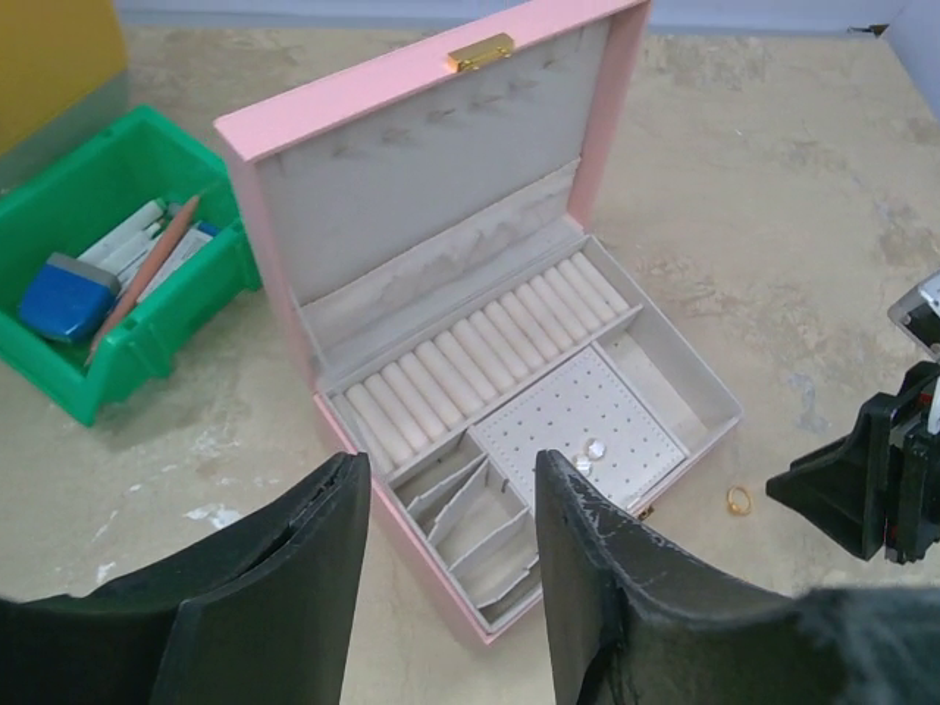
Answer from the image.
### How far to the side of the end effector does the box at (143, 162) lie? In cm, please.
left by 23.2 centimeters

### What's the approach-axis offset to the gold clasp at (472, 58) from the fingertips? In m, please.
0.192 meters

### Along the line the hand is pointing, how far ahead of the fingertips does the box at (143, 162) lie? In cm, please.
31.8 centimeters

